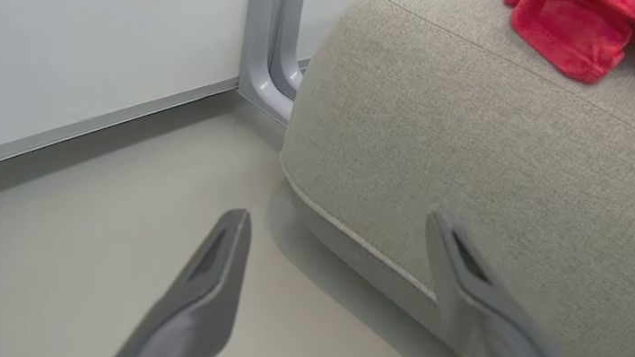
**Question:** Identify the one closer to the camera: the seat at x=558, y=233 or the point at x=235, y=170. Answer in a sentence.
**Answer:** The seat at x=558, y=233 is closer.

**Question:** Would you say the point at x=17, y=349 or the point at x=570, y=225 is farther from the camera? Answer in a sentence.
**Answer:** The point at x=17, y=349 is more distant.

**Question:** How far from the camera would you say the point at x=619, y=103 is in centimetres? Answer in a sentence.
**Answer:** I'd estimate 30.3 cm.

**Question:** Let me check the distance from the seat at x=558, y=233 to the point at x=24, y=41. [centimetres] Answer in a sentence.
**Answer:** I'd say 50.7 cm.

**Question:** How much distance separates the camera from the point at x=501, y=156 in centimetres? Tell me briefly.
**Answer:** About 32.6 cm from the camera.

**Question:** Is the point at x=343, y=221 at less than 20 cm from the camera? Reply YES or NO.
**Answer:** NO

